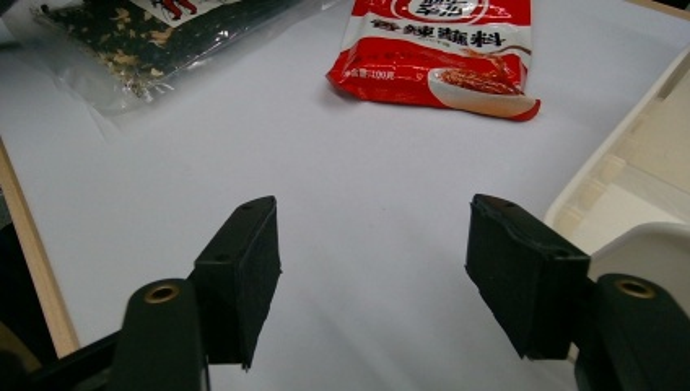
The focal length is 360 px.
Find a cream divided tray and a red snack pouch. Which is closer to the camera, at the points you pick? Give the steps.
Cream divided tray: pixel (619, 212), depth ≈ 19.0 cm
Red snack pouch: pixel (436, 52), depth ≈ 26.4 cm
Comparison: 19.0 < 26.4
Closer to the camera: cream divided tray
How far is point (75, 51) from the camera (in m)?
0.279
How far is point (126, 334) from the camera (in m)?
0.055
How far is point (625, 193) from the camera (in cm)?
19.7
